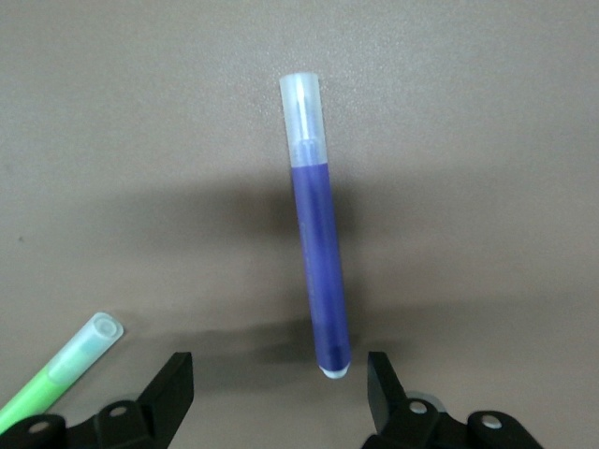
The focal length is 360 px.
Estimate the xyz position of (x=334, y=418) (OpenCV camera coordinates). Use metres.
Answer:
(0.016, 0.096, 0.182)

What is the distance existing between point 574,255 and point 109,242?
209 millimetres

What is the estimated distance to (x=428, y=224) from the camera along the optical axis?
15.9 centimetres

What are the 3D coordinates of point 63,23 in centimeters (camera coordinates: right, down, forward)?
(-9.5, -8.1, 14.2)

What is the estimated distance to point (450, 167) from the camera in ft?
0.504

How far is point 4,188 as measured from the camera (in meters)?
0.158

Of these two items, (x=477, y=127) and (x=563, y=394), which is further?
(x=563, y=394)

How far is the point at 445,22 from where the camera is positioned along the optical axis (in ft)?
0.459

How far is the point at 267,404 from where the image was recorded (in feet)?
0.596

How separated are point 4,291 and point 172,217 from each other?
90mm

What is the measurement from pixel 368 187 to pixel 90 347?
0.477ft

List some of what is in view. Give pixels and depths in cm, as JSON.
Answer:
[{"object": "light green pen", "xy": [58, 372], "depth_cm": 16.7}]

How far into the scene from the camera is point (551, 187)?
15.4 centimetres

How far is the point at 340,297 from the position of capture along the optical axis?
0.158 meters

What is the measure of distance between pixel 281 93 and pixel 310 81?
0.043 feet

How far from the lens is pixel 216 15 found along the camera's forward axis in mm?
141

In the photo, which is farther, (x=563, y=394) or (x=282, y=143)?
(x=563, y=394)

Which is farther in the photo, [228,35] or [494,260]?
[494,260]
